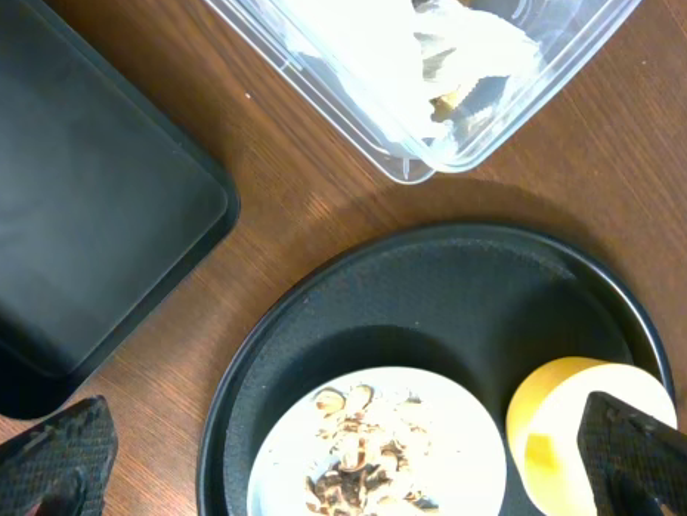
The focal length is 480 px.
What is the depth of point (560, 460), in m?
0.340
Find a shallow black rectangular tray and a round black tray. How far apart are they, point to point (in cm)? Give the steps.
Shallow black rectangular tray: at (59, 206), depth: about 29.2 cm
Round black tray: at (463, 300), depth: about 34.7 cm
Offset in the image plane: about 26.7 cm
Depth offset = 34.7 - 29.2 = 5.5 cm
Distance = sqrt(offset in the image plane^2 + depth offset^2) = sqrt(26.7^2 + 5.5^2) = 27.3 cm
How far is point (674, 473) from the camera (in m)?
0.068
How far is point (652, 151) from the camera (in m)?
0.363
